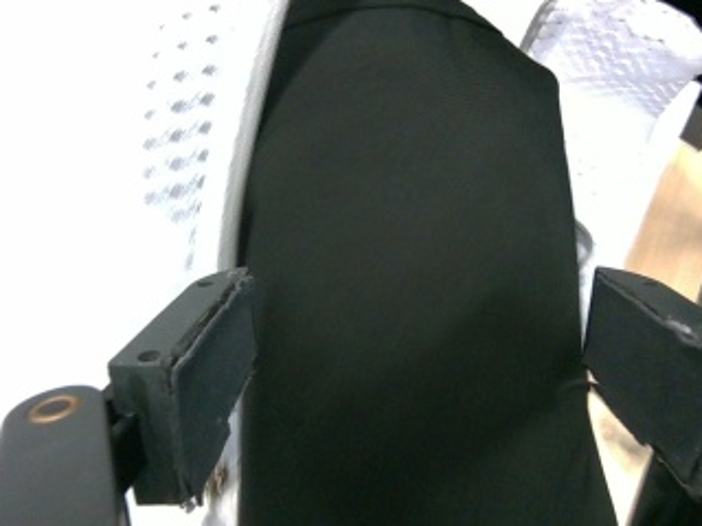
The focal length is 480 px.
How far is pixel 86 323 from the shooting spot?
0.626 feet

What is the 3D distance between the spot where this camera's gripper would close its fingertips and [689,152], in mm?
330

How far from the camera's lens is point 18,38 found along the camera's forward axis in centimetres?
24.5

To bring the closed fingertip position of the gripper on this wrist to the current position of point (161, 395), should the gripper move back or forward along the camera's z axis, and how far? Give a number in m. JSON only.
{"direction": "back", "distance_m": 0.043}

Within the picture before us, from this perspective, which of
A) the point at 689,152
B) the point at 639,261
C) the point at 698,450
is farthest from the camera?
the point at 689,152

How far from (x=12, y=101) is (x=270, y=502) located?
21.2 cm

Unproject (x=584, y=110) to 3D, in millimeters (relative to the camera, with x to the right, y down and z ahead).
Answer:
(116, -76, 227)

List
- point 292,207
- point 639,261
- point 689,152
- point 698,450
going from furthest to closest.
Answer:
1. point 689,152
2. point 639,261
3. point 292,207
4. point 698,450

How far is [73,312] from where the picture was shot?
7.55 inches

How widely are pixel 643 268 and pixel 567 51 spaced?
0.138 m

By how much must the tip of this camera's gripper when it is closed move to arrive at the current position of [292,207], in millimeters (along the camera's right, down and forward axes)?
(-39, -28, 66)

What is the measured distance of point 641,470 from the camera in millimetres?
222

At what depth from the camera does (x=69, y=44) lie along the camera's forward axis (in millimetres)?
250

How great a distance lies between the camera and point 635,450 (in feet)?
0.740

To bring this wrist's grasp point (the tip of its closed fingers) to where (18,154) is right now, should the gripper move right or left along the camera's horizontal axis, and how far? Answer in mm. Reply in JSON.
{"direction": "left", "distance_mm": 163}

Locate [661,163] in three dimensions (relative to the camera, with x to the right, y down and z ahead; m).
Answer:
(0.207, -0.067, 0.302)

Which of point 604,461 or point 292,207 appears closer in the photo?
point 292,207

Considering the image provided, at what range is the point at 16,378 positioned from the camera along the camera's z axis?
179 millimetres

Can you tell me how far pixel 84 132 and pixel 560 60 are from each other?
230 mm

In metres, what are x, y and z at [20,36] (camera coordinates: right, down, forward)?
(-0.162, -0.112, 0.246)

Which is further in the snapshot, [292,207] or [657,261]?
[657,261]

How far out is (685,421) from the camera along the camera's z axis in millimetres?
71

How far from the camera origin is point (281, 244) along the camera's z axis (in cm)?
17.6

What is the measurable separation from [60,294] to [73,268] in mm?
12

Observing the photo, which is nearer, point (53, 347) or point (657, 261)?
point (53, 347)

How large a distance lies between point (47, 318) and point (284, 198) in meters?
0.102

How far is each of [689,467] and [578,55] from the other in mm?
212
